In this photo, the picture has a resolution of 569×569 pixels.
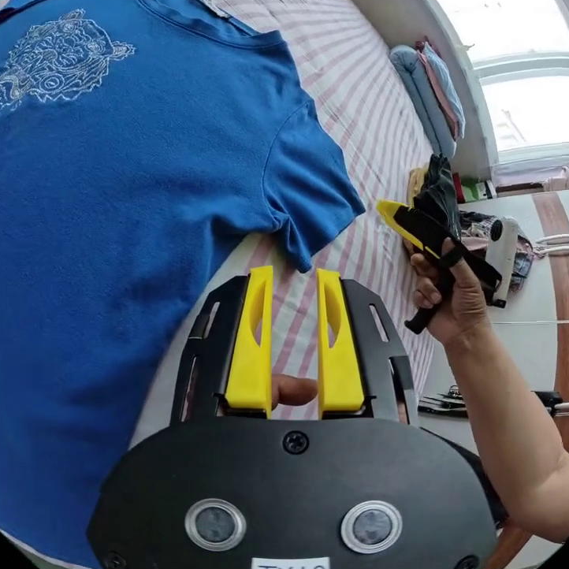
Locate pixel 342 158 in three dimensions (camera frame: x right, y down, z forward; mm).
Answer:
(105, -228, 351)

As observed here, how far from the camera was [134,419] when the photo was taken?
0.15 metres

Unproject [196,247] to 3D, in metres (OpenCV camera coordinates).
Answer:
(-0.079, -0.033, 0.187)

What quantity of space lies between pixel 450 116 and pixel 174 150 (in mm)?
1628

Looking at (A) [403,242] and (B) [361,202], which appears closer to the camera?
(B) [361,202]

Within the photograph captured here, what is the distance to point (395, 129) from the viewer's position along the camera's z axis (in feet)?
1.99

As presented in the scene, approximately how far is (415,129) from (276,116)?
3.198 feet

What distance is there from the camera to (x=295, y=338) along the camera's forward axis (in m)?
0.29

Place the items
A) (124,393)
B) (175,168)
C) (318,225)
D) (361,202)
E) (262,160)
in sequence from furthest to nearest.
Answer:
(361,202), (318,225), (262,160), (175,168), (124,393)

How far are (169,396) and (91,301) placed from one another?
111 millimetres

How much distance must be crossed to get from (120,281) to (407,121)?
1.15m

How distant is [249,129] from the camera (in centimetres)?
23.3

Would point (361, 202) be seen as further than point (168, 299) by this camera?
Yes

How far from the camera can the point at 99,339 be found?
0.14m

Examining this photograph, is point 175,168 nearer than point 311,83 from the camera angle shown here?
Yes

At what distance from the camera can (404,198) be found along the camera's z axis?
60.7cm

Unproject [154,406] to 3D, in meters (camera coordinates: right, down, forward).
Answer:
(-0.120, 0.114, 0.167)

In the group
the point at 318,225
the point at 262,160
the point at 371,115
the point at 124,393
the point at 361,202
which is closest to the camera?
the point at 124,393

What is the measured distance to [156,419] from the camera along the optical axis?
0.17m

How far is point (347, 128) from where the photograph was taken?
1.312ft

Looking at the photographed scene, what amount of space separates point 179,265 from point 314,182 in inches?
9.10

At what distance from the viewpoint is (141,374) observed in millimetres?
159

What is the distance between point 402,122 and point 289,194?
0.82 m
